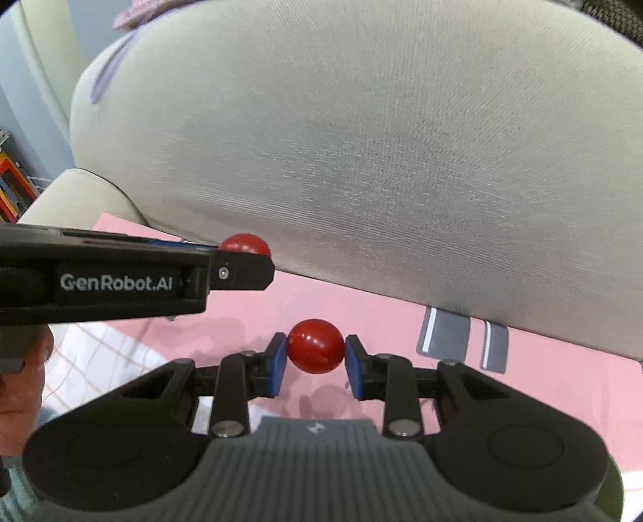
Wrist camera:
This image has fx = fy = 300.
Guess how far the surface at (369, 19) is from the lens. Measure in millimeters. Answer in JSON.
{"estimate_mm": 164}
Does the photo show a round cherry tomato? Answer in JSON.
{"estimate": true}
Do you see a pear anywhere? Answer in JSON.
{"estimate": false}
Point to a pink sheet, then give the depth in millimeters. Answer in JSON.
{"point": [361, 304], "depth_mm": 272}
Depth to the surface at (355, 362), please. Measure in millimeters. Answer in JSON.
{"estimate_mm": 112}
